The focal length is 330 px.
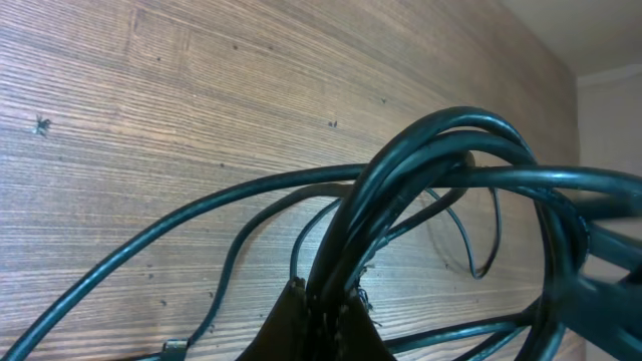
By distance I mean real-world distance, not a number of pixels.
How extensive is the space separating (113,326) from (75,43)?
186mm

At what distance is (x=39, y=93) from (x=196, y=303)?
0.171 m

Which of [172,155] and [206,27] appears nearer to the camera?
[172,155]

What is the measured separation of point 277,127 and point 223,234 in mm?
104

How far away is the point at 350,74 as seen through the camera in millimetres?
352

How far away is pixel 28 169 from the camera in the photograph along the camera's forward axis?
0.191 metres

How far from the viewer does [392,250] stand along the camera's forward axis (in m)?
0.374

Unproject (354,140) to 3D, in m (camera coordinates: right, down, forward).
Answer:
(0.035, -0.043, 0.350)

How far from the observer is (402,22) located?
41.3 cm

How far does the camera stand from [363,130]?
35.9cm

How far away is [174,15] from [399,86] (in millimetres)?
260

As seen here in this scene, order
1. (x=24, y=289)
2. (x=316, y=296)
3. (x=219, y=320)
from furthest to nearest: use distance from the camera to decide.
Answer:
(x=219, y=320)
(x=24, y=289)
(x=316, y=296)

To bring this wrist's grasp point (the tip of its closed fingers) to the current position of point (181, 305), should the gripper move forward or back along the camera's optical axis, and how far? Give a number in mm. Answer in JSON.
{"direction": "forward", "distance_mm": 141}

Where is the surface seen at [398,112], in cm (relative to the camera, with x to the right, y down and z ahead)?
(9.4, -8.3, 39.6)

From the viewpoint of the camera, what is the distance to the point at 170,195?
237 mm

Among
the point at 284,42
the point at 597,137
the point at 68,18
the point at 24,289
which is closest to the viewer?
the point at 24,289

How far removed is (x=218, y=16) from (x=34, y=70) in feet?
0.438

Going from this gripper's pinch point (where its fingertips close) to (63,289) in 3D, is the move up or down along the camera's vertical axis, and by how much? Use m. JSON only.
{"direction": "down", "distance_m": 0.033}

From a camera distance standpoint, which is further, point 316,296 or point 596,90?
point 596,90

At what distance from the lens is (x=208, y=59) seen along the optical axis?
260mm

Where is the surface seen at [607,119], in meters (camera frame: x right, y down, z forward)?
(0.673, -0.145, 0.758)

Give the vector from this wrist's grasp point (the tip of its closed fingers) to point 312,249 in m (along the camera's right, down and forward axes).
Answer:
(-0.008, 0.031, 0.213)

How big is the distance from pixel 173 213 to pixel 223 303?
0.086 meters

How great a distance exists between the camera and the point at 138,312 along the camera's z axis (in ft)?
0.724

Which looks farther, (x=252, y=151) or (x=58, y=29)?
(x=252, y=151)

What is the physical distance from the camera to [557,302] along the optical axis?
9.9cm

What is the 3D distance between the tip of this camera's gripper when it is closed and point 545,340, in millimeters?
75
